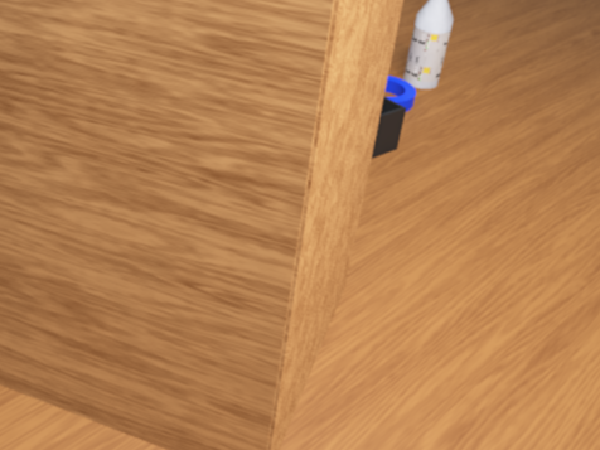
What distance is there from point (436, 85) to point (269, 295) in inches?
38.91

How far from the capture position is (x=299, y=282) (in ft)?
1.820

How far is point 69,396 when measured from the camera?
69.5 cm

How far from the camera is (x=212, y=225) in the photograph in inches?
20.83

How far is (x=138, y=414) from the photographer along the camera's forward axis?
0.676 m

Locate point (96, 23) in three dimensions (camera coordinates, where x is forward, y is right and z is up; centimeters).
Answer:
(46.7, -13.3, 13.2)

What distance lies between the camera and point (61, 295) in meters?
0.621

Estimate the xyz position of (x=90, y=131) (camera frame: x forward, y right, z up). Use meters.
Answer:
(0.516, -0.151, 0.067)

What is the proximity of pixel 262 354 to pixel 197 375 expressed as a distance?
0.072 m

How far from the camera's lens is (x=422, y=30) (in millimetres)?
1368

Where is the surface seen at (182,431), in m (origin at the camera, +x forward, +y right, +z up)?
(0.669, -0.108, -0.189)

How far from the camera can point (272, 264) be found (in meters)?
0.532

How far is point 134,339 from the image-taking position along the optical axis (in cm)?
62.2

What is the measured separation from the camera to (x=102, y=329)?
628 mm
